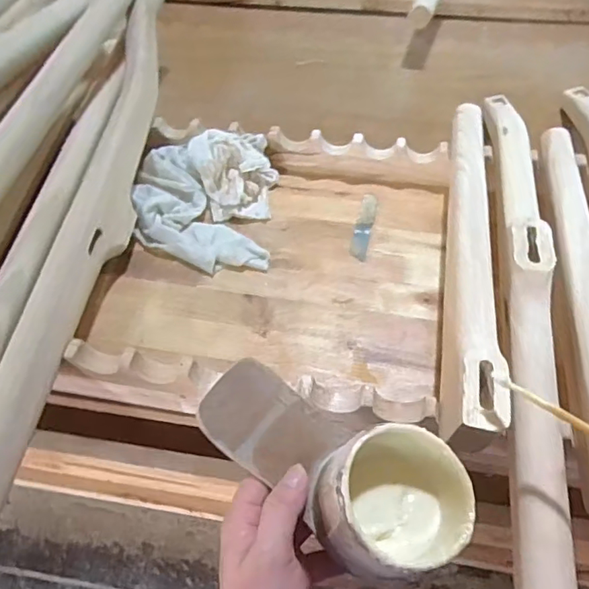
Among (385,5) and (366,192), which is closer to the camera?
(366,192)

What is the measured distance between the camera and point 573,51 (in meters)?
0.831

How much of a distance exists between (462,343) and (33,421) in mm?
332

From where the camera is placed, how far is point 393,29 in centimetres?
91.5

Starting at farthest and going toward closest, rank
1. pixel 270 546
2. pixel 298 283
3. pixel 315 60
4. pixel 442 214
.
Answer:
pixel 315 60 → pixel 442 214 → pixel 298 283 → pixel 270 546

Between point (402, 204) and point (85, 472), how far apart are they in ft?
1.511

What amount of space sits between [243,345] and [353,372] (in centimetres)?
10.5

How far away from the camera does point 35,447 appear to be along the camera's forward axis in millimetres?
551

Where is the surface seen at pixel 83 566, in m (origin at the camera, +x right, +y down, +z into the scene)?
(-0.225, 0.290, 0.573)

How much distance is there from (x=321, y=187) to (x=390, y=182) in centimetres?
8.1

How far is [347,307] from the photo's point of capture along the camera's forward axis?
533 mm

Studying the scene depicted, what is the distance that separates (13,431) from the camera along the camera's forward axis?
1.287ft

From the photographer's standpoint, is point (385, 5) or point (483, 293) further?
point (385, 5)

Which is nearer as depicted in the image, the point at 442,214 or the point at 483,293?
the point at 483,293

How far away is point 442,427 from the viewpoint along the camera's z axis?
0.404 metres

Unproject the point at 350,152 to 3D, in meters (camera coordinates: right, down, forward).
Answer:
(0.066, -0.166, 0.631)

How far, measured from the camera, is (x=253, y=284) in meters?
0.552

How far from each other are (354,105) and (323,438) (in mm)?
597

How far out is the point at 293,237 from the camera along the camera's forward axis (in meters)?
0.592

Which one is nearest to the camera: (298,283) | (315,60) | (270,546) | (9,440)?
(270,546)

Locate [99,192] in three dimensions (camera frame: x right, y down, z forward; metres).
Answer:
(-0.195, -0.102, 0.536)

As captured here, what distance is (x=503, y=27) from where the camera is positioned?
2.998ft

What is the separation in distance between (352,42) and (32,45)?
1.705ft
